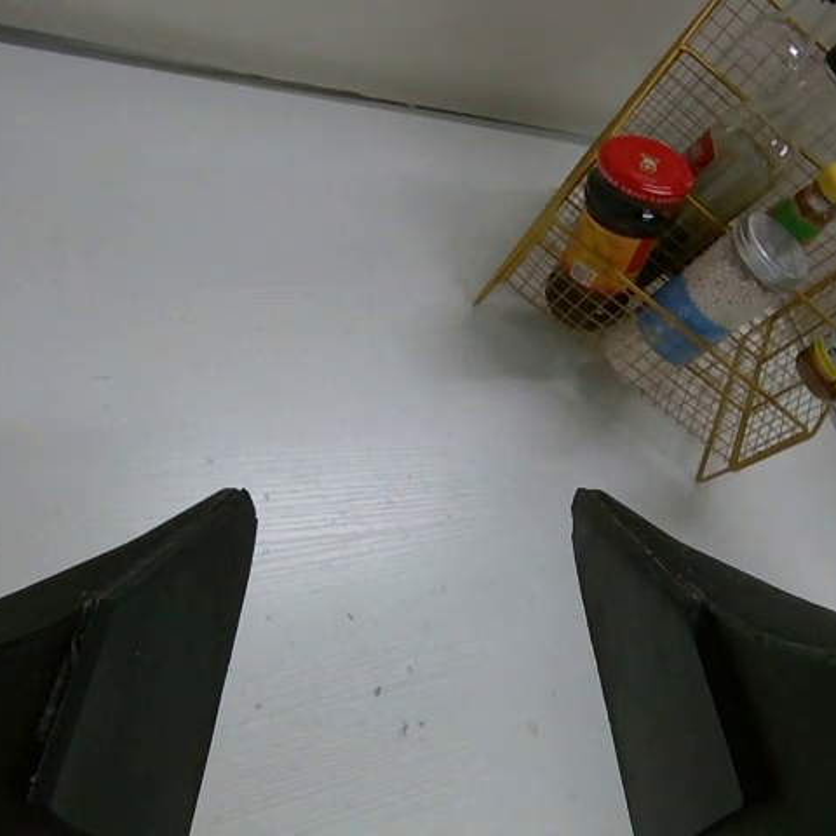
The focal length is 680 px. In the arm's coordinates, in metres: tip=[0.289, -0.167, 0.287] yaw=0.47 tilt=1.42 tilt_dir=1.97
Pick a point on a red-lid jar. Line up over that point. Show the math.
Red-lid jar: at (636, 183)
Spot straight below the gripper: (219, 686)
Gap right in the image ≈ 0.187 m
Gap up in the image ≈ 0.290 m
Image right, in the arm's axes = (cos(yaw), sin(yaw)) = (cos(0.47), sin(0.47)) = (0.892, 0.453)
Image up, in the arm's axes = (-sin(yaw), cos(yaw)) = (-0.453, 0.892)
Move = gap right × image right + gap up × image up = 0.187 × (0.892, 0.453) + 0.290 × (-0.453, 0.892) = (0.035, 0.343) m
Target = tip + move = (0.289, -0.167) + (0.035, 0.343) = (0.324, 0.176) m
Distance to move = √(0.035² + 0.343²) = 0.345 m
Already lined up (within 0.02 m)? 0.345 ≥ 0.02, so no
